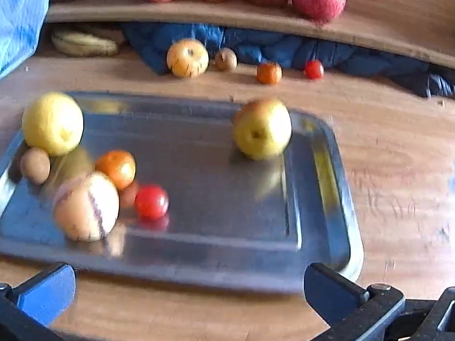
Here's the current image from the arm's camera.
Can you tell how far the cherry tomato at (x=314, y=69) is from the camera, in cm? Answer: Estimated at 41.8 centimetres.
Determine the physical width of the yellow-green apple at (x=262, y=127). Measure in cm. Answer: 5.2 centimetres
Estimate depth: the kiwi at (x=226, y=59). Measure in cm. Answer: The depth is 41.7 centimetres.
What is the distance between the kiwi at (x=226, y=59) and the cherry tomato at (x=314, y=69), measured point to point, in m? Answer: The distance is about 0.115 metres.
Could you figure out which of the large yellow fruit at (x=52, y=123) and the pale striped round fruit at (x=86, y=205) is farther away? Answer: Farther: the large yellow fruit
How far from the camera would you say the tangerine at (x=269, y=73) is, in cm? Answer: That's 40.3 centimetres.
